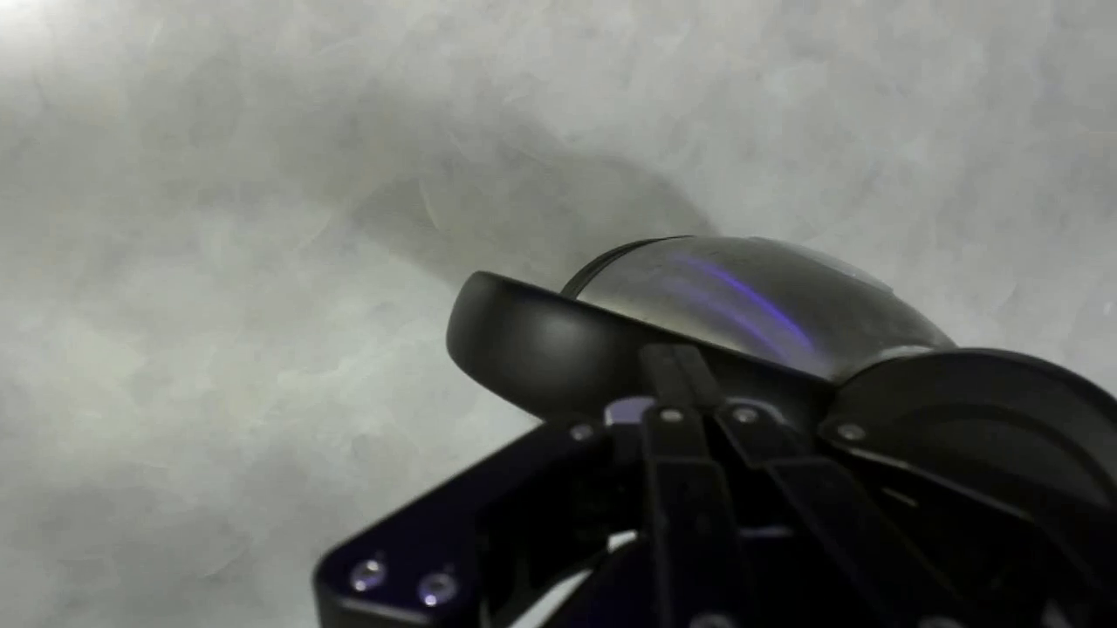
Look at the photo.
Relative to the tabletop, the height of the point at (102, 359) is 0 millimeters.
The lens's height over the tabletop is 401 millimeters.
